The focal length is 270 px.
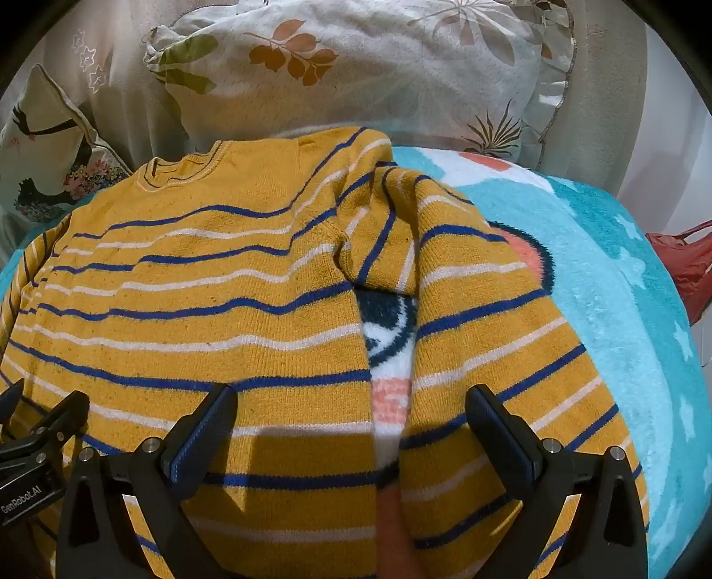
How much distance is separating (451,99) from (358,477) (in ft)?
1.090

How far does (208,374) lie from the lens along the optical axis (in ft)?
0.311

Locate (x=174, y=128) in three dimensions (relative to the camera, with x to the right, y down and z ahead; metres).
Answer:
(-0.252, -0.253, 0.267)

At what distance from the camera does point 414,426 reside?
0.085m

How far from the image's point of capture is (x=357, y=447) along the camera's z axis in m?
0.081

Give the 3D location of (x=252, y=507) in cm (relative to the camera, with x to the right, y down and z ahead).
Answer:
(-3.3, 6.6, 6.8)

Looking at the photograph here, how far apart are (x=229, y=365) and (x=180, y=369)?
23 mm

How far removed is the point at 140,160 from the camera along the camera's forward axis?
0.300 m

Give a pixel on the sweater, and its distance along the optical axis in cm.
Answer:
(200, 289), 12.4 cm

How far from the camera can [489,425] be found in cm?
6.9

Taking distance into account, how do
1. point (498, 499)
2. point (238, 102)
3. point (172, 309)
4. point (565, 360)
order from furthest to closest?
point (238, 102) > point (172, 309) > point (565, 360) > point (498, 499)

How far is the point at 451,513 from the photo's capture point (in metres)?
0.064

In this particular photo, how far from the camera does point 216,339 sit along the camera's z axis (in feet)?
0.345

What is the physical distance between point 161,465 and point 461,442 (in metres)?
0.090

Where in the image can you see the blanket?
[614, 312]

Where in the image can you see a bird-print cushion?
[49,146]

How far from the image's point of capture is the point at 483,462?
2.89 inches

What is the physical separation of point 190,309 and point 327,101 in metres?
0.250

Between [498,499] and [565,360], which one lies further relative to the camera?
[565,360]

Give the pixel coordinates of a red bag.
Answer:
[685,262]

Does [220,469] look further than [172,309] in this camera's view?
No
